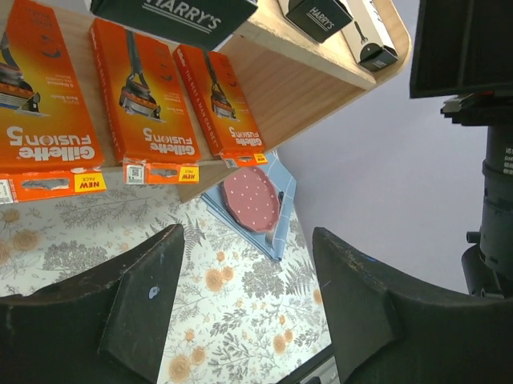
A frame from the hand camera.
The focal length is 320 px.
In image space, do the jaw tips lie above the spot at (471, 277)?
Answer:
Yes
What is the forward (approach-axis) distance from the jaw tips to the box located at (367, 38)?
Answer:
26.5 cm
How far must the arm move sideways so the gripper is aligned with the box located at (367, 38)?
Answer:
Right 12.7 cm
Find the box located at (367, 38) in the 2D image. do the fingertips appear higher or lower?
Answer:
Lower
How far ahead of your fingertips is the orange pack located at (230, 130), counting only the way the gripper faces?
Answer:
28.6 cm
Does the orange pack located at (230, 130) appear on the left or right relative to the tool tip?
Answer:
Left
